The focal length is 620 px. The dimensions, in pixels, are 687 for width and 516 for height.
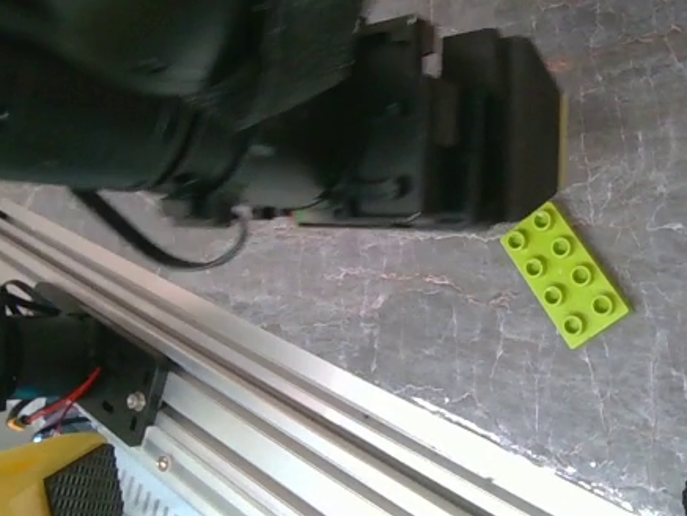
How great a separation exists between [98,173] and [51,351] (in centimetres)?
37.6

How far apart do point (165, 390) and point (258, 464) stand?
0.345 feet

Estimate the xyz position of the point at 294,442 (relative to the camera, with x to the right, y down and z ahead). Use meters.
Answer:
(-0.029, 0.112, 0.383)

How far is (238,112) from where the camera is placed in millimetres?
122

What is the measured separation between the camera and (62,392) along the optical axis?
1.589 ft

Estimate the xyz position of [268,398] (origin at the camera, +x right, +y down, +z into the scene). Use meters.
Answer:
(-0.047, 0.089, 0.401)

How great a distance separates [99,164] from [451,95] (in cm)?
9.7

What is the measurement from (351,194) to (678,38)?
18.6 cm

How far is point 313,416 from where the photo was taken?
1.232 feet

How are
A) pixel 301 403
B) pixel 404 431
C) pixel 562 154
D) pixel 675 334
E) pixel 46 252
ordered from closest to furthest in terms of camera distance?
1. pixel 562 154
2. pixel 675 334
3. pixel 404 431
4. pixel 301 403
5. pixel 46 252

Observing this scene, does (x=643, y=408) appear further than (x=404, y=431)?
No

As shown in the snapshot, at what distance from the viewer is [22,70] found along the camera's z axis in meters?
0.11

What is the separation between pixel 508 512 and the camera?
29.3 centimetres

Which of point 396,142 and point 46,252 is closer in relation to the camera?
point 396,142

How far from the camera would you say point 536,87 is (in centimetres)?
19.2

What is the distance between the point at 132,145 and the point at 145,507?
15.51 inches

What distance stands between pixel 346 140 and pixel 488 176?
46 mm

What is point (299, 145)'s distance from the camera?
16.8cm

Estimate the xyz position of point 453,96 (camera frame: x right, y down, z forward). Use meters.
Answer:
(0.032, -0.047, 0.176)

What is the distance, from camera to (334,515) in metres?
0.36

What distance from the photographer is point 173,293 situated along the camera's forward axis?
469 mm

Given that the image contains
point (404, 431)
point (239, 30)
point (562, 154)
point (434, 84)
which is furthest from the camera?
point (404, 431)

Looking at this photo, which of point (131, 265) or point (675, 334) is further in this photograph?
point (131, 265)
